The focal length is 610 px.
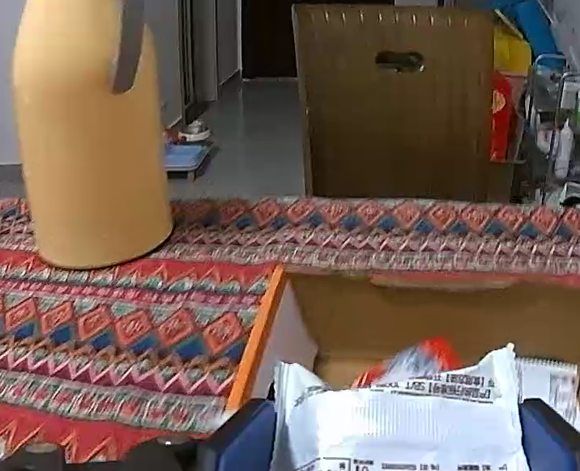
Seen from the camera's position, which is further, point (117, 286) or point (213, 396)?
point (117, 286)

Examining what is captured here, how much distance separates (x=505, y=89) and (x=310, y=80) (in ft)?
3.381

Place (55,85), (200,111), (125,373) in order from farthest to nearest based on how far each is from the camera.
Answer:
1. (200,111)
2. (55,85)
3. (125,373)

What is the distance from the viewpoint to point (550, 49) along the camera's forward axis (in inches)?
92.36

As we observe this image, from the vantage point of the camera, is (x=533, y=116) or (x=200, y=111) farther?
(x=200, y=111)

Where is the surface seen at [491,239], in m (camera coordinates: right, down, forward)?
(0.191, 0.003, 0.556)

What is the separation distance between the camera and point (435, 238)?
0.561m

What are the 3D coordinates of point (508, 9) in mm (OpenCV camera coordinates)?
(924, -1012, 2409)

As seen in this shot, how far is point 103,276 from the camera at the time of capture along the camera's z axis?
519 millimetres

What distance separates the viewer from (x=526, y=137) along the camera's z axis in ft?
6.569

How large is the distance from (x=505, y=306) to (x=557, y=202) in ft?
5.875

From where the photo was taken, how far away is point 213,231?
588mm

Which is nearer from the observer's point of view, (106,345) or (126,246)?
(106,345)

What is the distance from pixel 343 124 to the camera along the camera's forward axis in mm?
1096

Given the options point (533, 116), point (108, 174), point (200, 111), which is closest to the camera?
point (108, 174)

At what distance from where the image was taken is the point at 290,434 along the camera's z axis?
14.1 cm

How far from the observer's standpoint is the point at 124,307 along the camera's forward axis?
0.470 metres

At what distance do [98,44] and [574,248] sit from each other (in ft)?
1.539

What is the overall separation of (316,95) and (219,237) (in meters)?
0.570

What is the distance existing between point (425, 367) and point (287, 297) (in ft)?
0.325

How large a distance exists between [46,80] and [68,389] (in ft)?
0.811

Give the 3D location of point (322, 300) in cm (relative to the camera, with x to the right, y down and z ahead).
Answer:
(2.1, 4.1, 38.3)

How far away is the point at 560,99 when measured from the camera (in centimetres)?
182.2
